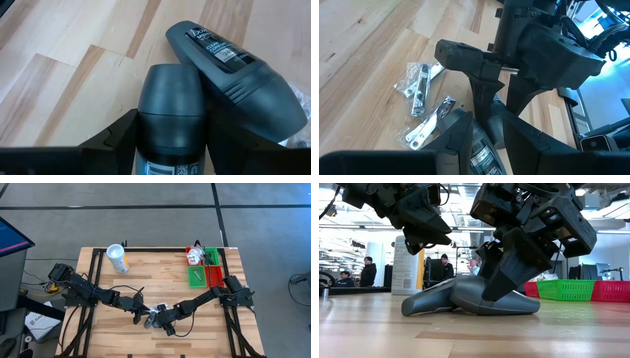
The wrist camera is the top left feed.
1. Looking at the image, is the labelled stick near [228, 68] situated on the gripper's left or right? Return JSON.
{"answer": "right"}
